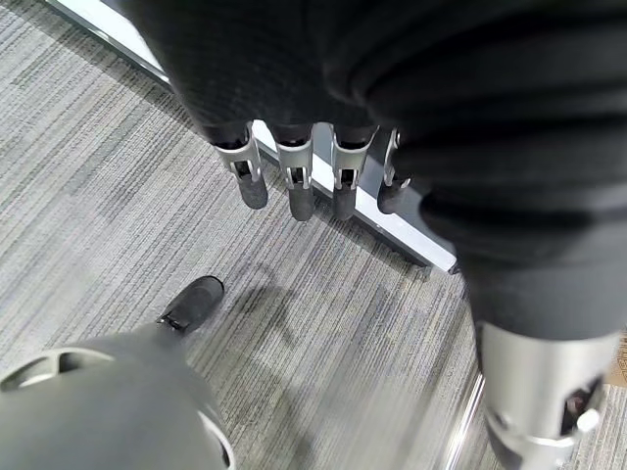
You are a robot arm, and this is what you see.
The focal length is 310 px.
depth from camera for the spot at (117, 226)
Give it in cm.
49.9 centimetres
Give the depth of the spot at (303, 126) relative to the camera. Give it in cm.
12.5 centimetres
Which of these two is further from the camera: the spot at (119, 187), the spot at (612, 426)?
the spot at (612, 426)
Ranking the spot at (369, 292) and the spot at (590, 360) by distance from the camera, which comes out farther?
the spot at (369, 292)
